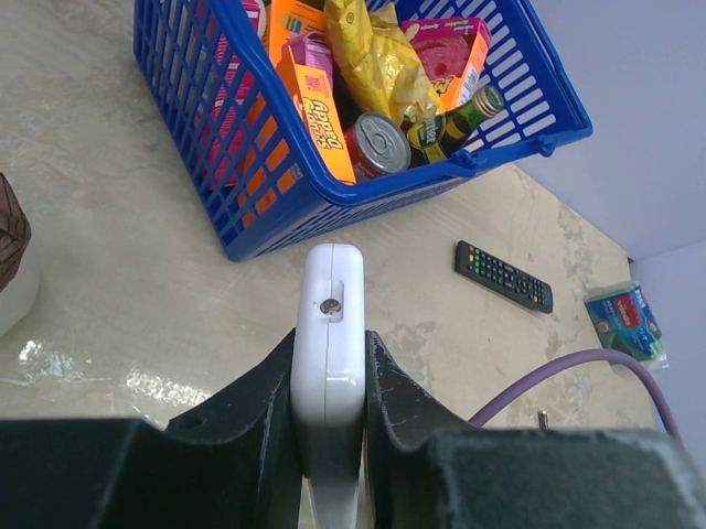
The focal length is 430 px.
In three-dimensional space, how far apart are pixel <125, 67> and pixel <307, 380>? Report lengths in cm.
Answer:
About 42.2 centimetres
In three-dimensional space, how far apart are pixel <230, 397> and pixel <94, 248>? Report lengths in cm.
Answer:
About 30.9 centimetres
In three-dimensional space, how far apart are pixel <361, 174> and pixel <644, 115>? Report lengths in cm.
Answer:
About 51.7 centimetres
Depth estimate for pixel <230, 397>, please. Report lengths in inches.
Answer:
About 3.4 inches
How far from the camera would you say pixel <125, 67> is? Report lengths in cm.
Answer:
About 39.7 centimetres
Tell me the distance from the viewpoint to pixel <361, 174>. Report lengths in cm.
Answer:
About 40.8 centimetres
